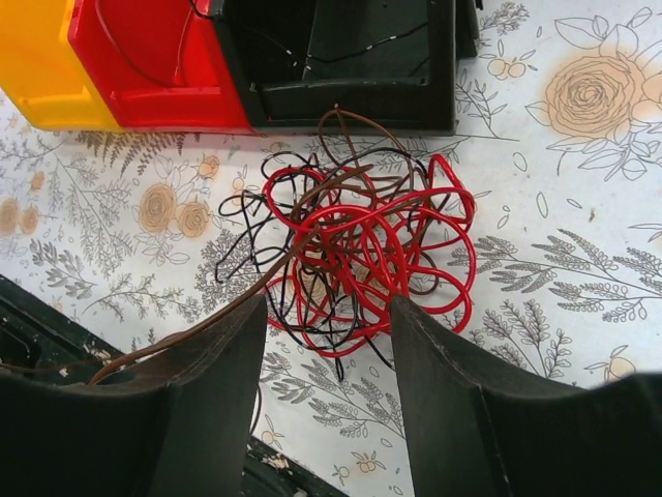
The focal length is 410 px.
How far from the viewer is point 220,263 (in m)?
0.28

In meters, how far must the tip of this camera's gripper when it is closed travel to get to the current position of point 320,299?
0.09

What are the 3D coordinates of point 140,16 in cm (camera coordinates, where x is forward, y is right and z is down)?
(28.8, -13.7, -17.0)

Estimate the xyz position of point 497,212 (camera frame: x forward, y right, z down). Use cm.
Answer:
(20.5, 8.4, -2.0)

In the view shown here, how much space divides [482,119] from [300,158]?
0.11 m

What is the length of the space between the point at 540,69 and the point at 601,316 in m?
0.12

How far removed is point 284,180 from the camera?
26.2cm

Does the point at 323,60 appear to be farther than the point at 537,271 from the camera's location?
Yes

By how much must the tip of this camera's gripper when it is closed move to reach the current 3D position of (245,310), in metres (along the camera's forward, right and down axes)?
(-0.026, -0.025, -0.002)

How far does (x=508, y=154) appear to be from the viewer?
0.678ft

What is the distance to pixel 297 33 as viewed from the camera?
9.93 inches

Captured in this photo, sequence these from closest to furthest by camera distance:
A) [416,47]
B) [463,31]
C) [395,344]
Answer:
[395,344], [463,31], [416,47]

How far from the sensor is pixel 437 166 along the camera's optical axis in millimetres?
221

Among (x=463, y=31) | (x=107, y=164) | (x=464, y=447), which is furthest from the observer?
(x=107, y=164)

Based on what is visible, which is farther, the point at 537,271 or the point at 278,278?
the point at 278,278

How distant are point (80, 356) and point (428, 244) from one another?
308 millimetres

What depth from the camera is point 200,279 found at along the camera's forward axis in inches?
11.23

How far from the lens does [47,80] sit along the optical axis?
13.63 inches

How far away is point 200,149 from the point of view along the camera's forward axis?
0.991 feet

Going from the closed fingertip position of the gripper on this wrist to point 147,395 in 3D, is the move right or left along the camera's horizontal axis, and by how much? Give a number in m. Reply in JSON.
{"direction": "left", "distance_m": 0.025}

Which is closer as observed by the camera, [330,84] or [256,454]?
[330,84]

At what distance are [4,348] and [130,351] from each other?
162mm

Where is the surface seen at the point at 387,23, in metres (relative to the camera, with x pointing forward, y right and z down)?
(0.243, 0.034, -0.138)

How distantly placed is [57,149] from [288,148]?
26.4 centimetres

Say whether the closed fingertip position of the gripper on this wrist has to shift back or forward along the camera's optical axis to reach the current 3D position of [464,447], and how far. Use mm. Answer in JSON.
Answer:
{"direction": "back", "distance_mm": 83}

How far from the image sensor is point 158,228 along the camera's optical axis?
0.31 m

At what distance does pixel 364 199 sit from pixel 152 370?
17.6 cm
